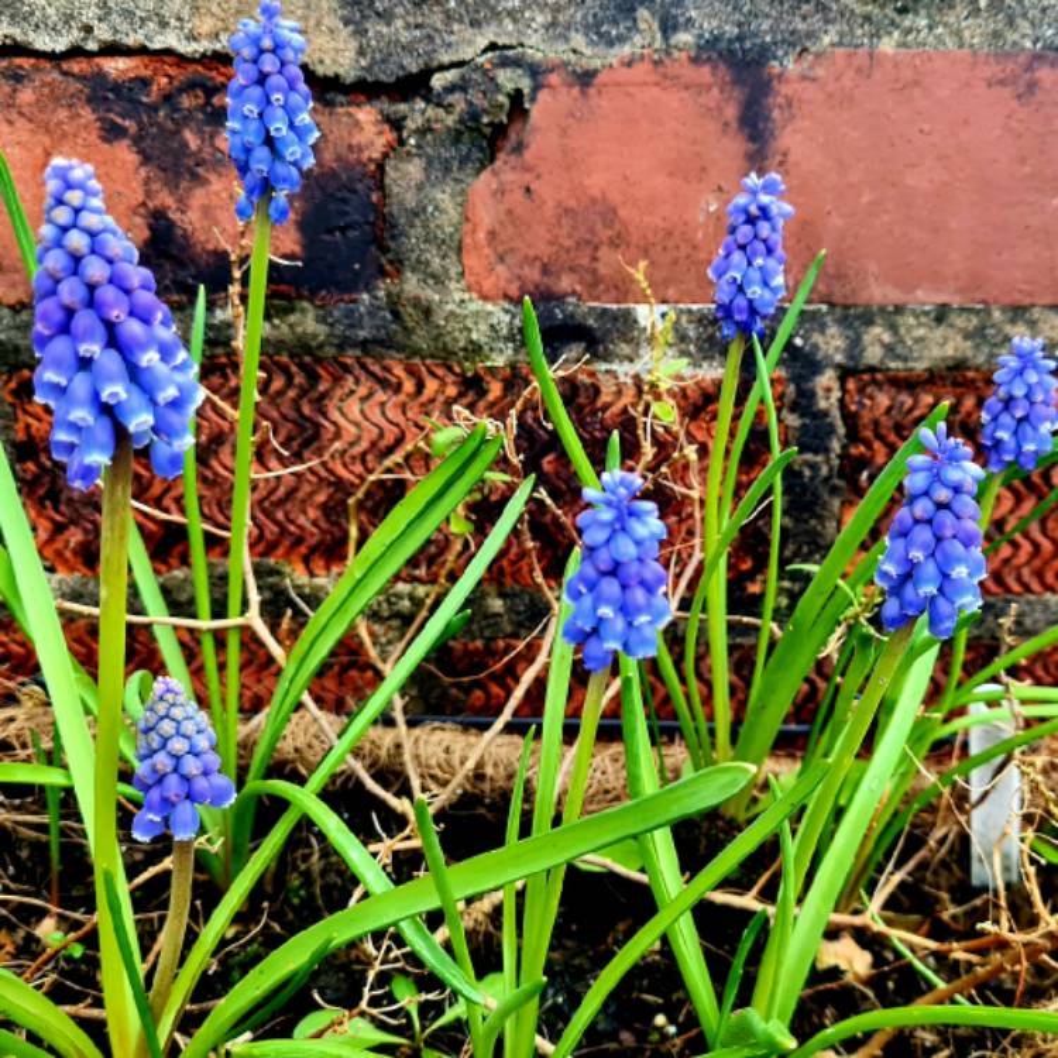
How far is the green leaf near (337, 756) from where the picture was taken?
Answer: 33.8 centimetres
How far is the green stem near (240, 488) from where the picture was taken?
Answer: 36.1 centimetres
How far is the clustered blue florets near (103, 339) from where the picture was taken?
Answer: 26.0 centimetres
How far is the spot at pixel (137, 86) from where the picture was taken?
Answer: 40.0 centimetres
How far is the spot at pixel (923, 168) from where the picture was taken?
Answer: 41.2 centimetres
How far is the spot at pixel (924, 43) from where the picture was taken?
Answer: 40.3 centimetres
